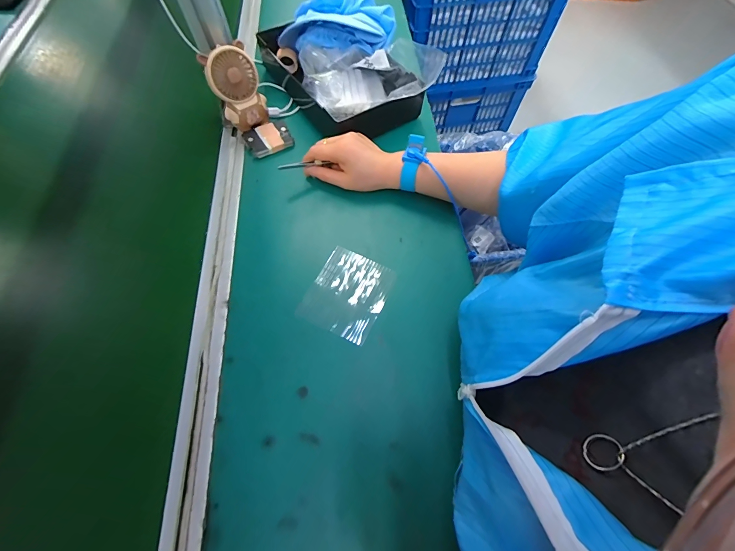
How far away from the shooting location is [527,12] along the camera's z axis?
926 mm

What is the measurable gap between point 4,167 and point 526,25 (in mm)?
1258

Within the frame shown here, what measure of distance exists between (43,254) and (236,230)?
0.36 meters

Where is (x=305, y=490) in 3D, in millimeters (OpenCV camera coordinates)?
(-59, 204, 314)

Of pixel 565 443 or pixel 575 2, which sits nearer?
pixel 565 443

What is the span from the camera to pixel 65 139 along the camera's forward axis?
0.62 metres

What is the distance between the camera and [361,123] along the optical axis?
52.1 centimetres

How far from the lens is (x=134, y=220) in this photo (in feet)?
2.22

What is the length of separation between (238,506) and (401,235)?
1.119ft

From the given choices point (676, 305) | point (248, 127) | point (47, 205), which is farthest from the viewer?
point (47, 205)

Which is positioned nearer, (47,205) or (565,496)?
(565,496)

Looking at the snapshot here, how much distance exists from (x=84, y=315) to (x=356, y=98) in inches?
22.16

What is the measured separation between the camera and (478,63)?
40.70 inches

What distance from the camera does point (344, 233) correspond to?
0.44m

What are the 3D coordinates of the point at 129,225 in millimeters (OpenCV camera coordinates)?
(-479, -101, 666)

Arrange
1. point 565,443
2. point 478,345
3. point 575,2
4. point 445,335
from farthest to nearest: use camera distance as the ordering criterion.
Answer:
point 575,2, point 445,335, point 478,345, point 565,443

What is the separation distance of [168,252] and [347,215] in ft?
1.53

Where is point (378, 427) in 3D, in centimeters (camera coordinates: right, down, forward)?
(1.2, 15.5, 33.7)

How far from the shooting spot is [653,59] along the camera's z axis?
1601mm

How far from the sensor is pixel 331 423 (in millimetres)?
337

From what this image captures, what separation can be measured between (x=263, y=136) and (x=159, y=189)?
0.38 m

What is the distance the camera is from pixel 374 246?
434 millimetres

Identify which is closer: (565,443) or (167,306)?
(565,443)
